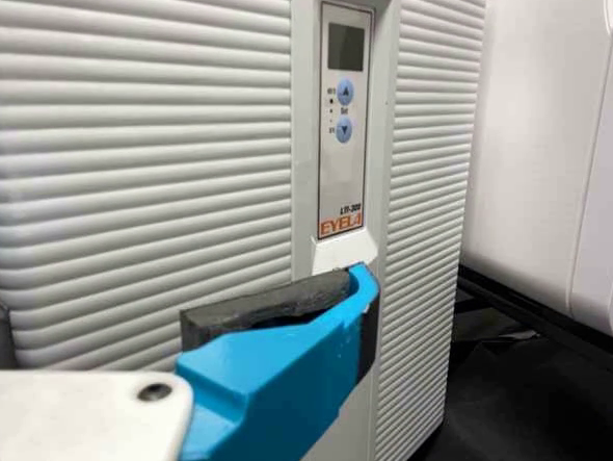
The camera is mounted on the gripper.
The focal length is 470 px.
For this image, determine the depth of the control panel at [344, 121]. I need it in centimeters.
24.4 centimeters.
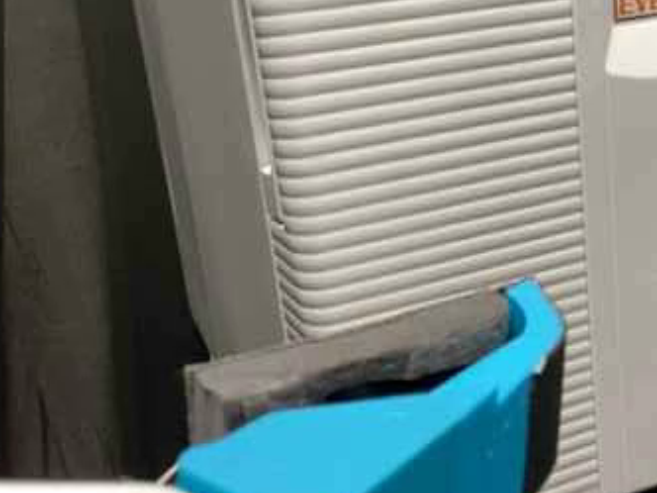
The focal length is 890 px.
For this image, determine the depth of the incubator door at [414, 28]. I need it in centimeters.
31.6 centimeters.
